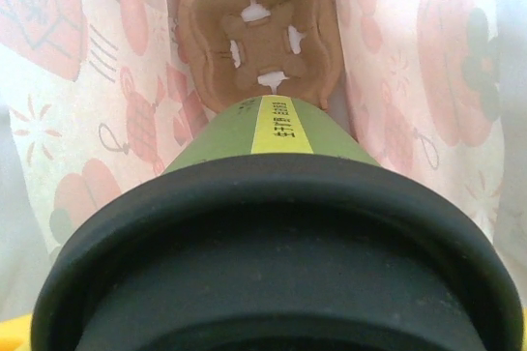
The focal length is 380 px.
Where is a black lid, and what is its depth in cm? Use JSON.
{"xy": [284, 268], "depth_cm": 4.9}
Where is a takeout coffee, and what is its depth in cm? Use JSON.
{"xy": [275, 138], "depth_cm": 8.5}
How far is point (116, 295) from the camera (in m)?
0.06
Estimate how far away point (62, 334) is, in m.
0.07
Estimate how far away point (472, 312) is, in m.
0.07
